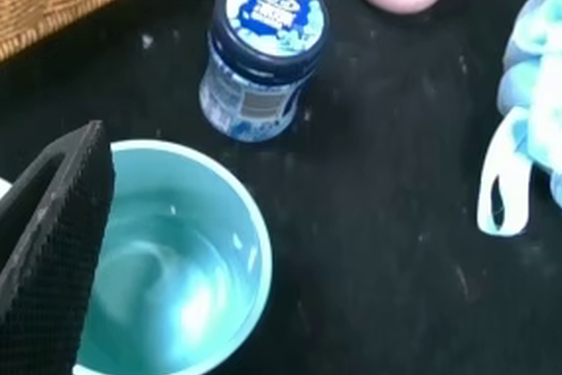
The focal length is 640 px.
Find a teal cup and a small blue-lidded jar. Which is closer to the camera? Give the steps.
Teal cup: at (182, 277), depth ≈ 28.3 cm
Small blue-lidded jar: at (271, 22), depth ≈ 25.6 cm
Comparison: 25.6 < 28.3
Closer to the camera: small blue-lidded jar
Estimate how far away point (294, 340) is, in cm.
28.7
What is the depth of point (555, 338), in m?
0.31
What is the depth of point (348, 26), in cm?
36.0
